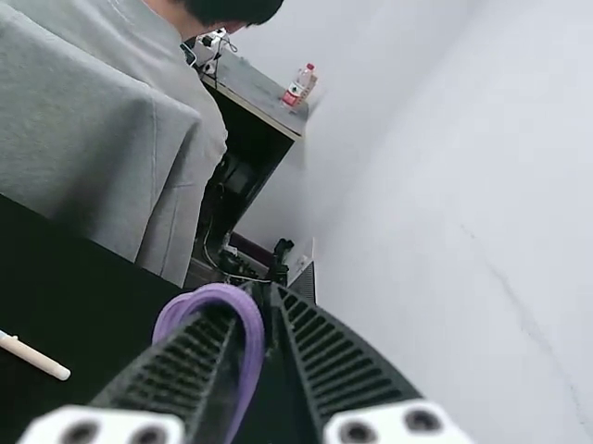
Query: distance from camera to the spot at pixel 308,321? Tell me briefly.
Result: Its depth is about 11.3 centimeters.
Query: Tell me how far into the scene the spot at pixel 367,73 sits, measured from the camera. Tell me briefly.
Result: Looks like 175.8 centimeters.
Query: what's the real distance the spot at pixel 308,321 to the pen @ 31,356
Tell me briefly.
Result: About 41.7 centimeters apart.
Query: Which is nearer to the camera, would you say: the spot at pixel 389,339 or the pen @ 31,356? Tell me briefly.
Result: The pen @ 31,356 is in front.
